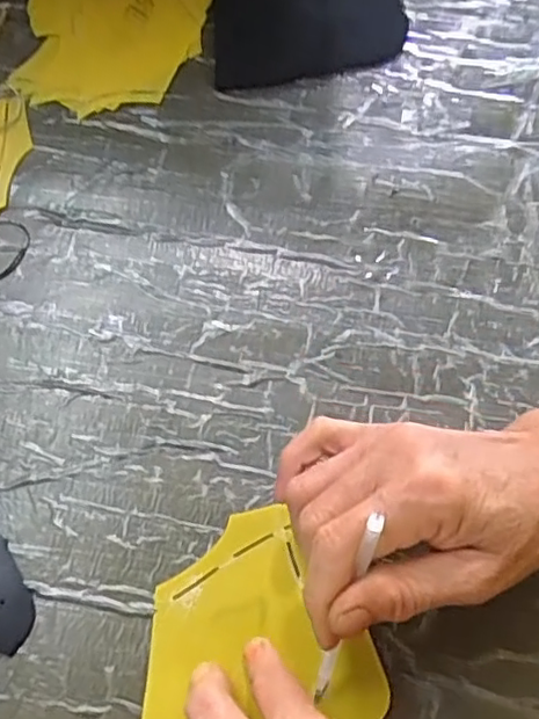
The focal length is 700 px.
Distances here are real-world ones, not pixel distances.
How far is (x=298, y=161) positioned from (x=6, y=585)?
0.929 ft

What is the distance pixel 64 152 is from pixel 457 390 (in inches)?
10.48

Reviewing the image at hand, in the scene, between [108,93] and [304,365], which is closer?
[304,365]

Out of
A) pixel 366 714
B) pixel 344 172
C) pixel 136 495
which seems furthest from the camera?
pixel 344 172

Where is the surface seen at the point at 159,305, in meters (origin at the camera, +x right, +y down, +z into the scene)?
(-0.060, -0.029, 0.383)

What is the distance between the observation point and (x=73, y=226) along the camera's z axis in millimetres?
404

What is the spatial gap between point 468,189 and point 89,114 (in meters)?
0.232

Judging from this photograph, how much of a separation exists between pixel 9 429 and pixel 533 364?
0.892 feet

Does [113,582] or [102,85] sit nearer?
[113,582]

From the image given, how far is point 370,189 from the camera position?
0.417 m

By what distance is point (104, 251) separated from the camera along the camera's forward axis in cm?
39.7

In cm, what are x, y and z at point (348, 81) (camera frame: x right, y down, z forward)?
(4.9, -17.3, 45.6)

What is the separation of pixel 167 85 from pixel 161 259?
124 mm

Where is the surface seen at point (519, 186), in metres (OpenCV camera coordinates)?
(0.145, -0.100, 0.421)

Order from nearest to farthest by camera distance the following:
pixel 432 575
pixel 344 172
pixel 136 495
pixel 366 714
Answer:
pixel 432 575 < pixel 366 714 < pixel 136 495 < pixel 344 172

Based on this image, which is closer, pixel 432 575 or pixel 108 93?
pixel 432 575

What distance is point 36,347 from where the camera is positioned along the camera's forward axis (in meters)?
0.370

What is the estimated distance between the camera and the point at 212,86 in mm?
449

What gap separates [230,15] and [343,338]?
236mm

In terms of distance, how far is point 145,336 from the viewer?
1.231 feet

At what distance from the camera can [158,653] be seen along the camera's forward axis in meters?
0.303

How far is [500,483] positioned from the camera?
25.6 centimetres

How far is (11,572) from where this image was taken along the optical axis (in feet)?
1.040
